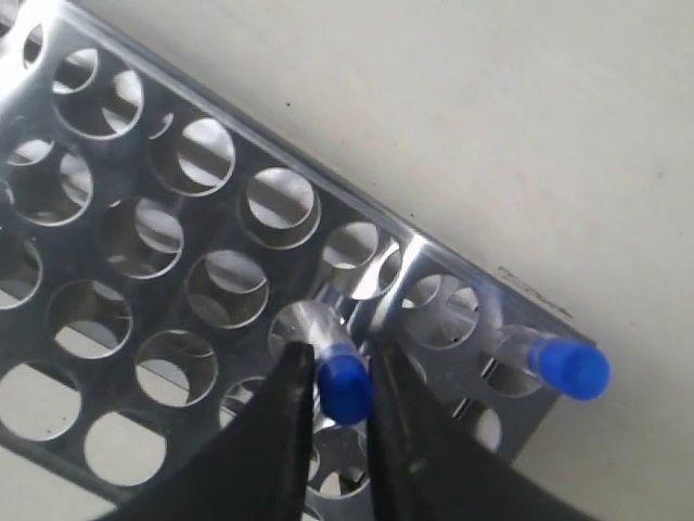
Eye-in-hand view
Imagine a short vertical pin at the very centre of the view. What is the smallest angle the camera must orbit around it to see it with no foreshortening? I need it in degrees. approximately 78 degrees
